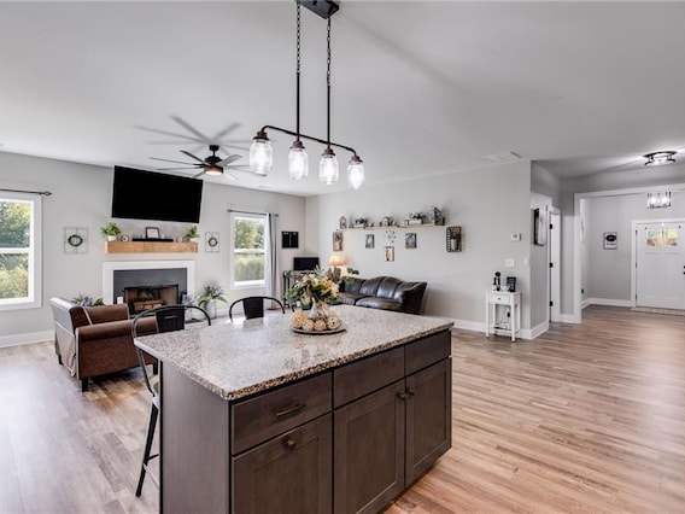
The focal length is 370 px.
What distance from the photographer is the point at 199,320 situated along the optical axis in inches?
279

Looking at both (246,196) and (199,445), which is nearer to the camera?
(199,445)

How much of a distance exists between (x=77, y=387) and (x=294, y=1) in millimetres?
3997

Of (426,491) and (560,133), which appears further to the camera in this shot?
(560,133)

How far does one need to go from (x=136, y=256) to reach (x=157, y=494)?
5.16m

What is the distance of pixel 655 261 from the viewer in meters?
8.58

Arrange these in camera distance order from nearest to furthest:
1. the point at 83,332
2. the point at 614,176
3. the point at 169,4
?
the point at 169,4 → the point at 83,332 → the point at 614,176

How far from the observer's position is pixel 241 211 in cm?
788

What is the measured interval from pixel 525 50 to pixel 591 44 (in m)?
0.41

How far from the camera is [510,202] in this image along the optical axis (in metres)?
5.95

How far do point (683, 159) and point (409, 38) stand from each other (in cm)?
610

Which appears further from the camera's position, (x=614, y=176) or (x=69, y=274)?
(x=614, y=176)

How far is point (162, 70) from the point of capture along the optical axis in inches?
109

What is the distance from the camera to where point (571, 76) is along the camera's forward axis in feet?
9.83

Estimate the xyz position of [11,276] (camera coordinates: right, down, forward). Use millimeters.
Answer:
(-4827, 293, 5175)

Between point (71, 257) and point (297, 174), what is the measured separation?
5277 millimetres

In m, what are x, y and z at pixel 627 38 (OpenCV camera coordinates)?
(1.83, -1.41, 2.47)

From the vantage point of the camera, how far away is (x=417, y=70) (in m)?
2.84

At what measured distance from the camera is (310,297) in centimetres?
217

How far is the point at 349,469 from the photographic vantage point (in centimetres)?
175

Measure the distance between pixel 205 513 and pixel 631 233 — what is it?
34.4 feet

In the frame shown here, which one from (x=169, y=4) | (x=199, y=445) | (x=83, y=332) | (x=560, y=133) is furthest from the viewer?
(x=560, y=133)

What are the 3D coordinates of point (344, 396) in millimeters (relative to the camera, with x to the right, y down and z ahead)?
(6, 649, 1720)
